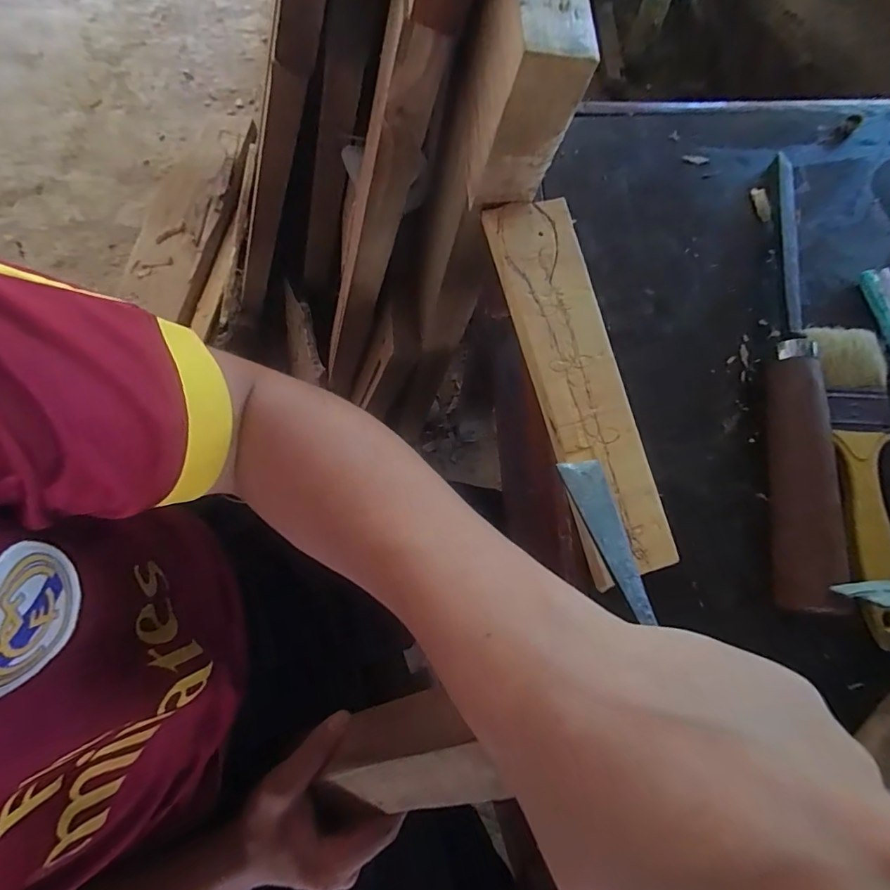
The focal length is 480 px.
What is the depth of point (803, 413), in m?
0.265
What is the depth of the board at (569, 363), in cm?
28.3
